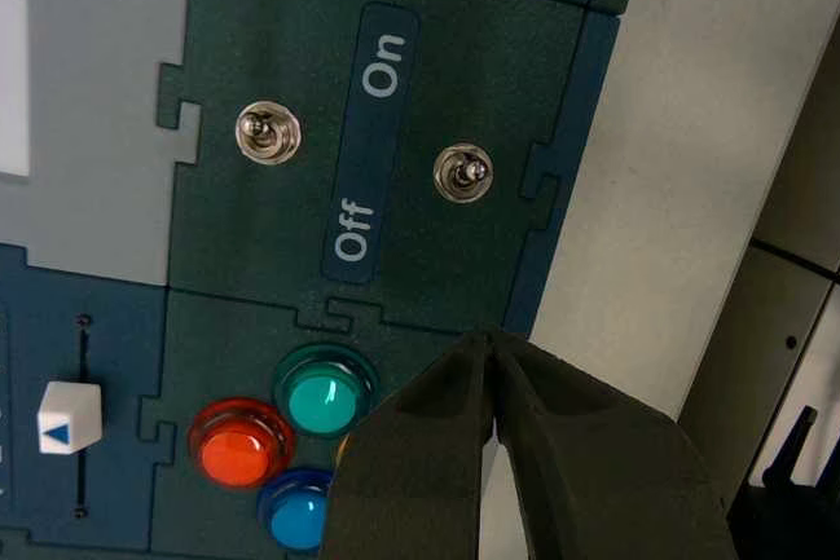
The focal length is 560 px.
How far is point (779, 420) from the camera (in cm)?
39.7
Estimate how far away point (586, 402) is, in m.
0.093
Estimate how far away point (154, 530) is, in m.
0.191
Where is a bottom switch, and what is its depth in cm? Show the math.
Pixel: (70, 411)
Endpoints: (69, 383), (69, 453)
Size in pixels = 453 - 383 = 70 px
Actual size ~ 2.0 cm
Distance = focal length * actual size / size in pixels = 560 * 2.0 / 70 = 16.0 cm
